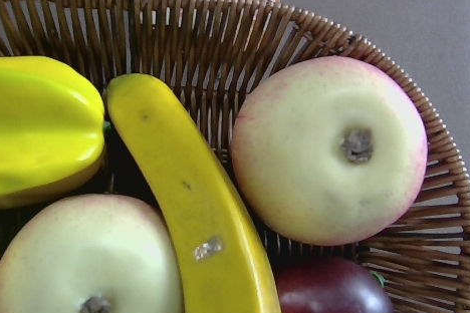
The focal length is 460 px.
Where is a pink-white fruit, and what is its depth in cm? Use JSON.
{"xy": [329, 142], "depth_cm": 17.4}
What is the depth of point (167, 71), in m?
0.235
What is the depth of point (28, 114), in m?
0.179
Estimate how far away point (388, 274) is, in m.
0.240
